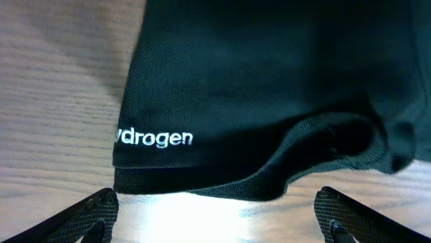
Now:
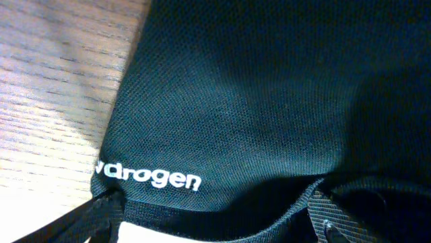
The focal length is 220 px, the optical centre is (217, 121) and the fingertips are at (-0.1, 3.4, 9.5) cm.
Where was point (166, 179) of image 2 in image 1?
[167, 140]
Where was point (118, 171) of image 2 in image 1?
[131, 136]
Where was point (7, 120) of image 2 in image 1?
[52, 110]
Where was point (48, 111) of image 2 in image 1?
[81, 99]
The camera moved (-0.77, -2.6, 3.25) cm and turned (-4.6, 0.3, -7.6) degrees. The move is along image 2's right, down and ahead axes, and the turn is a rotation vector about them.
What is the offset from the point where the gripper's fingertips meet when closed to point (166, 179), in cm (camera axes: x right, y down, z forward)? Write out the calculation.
Match in image 1: (167, 140)
Lens distortion: small
Without the rotation = (167, 140) rotated by (4.6, -0.3, 7.6) degrees = (165, 116)
Shift in y = 116 - 179 = -63 px
Pixels from centre = 116 - 121 = -5 px
Depth = (focal length * move down - pixels from centre * move ahead) / shift = (220 * (-2.6) - (-5) * 3.25) / (-63) = (-572 - (-16.25)) / (-63) = -555.75 / (-63) = 8.8 cm
Right of the camera = (x - centre x) * depth / focal length = (166 - 217) * 8.8 / 220 = -2.0 cm
Down from the camera = (y - centre y) * depth / focal length = (179 - 121) * 8.8 / 220 = 2.3 cm
From the fingertips = (right, down, depth) - fingertips = (-2.0, 2.3, 8.8) - (-0.1, 3.4, 9.5) = (-1.9, -1.1, -0.7) cm
Between the fingers? maybe
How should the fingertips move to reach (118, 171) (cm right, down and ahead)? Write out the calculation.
Match in image 1: (131, 136)
Lens distortion: small
Without the rotation = (131, 136) rotated by (4.6, -0.3, 7.6) degrees = (130, 107)
Shift in y = 107 - 171 = -64 px
Pixels from centre = 107 - 121 = -14 px
Depth = (focal length * move down - pixels from centre * move ahead) / shift = (220 * (-2.6) - (-14) * 3.25) / (-64) = (-572 - (-45.5)) / (-64) = -526.5 / (-64) = 8.2 cm
Right of the camera = (x - centre x) * depth / focal length = (118 - 217) * 8.2 / 220 = -3.7 cm
Down from the camera = (y - centre y) * depth / focal length = (171 - 121) * 8.2 / 220 = 1.9 cm
From the fingertips = (right, down, depth) - fingertips = (-3.7, 1.9, 8.2) - (-0.1, 3.4, 9.5) = (-3.6, -1.5, -1.3) cm
Between the fingers? no
